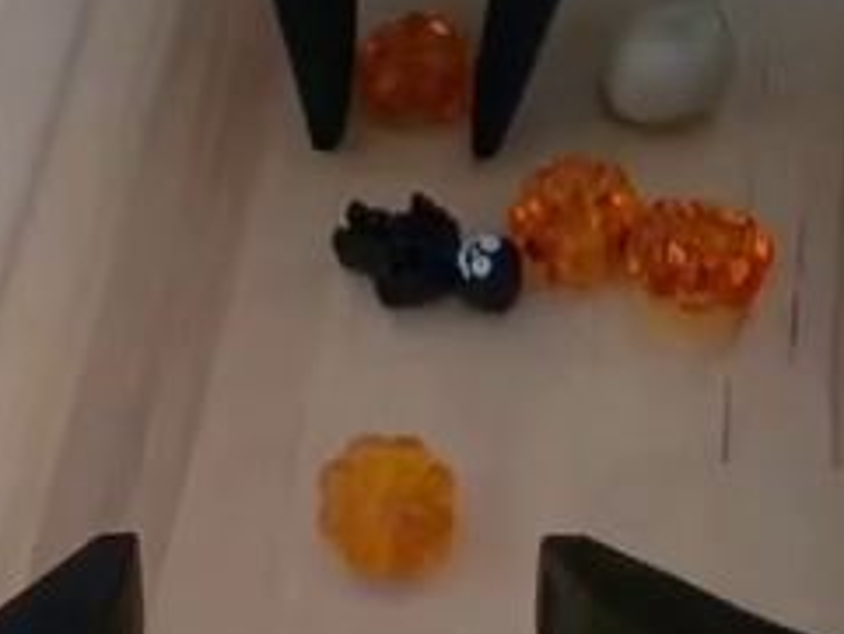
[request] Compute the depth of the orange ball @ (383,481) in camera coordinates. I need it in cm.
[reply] Approximately 18.6cm.
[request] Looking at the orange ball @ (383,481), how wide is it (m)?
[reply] Approximately 0.022m.
